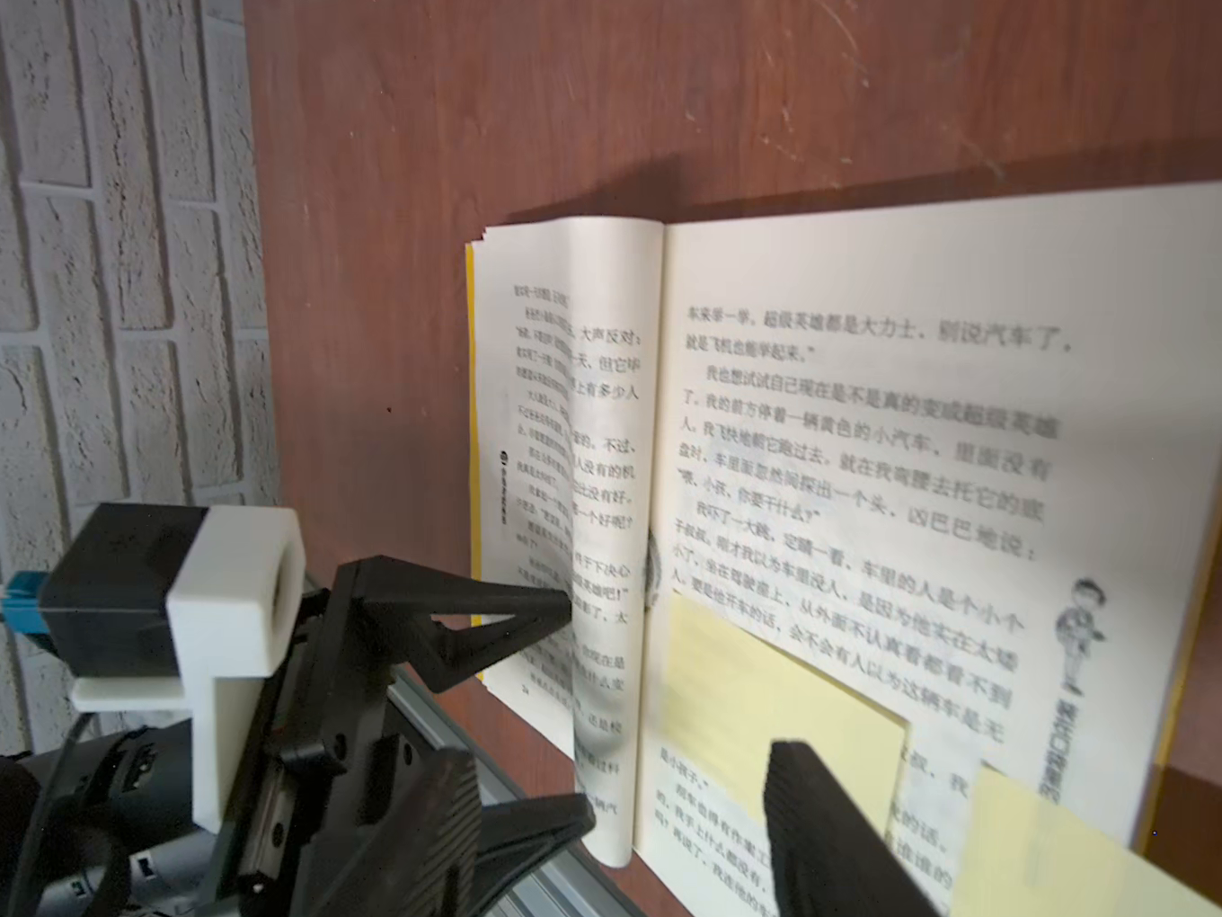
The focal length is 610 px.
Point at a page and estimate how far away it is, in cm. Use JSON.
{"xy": [951, 386], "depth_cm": 13.3}
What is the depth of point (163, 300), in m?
0.58
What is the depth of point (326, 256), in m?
0.43
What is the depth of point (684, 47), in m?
0.19
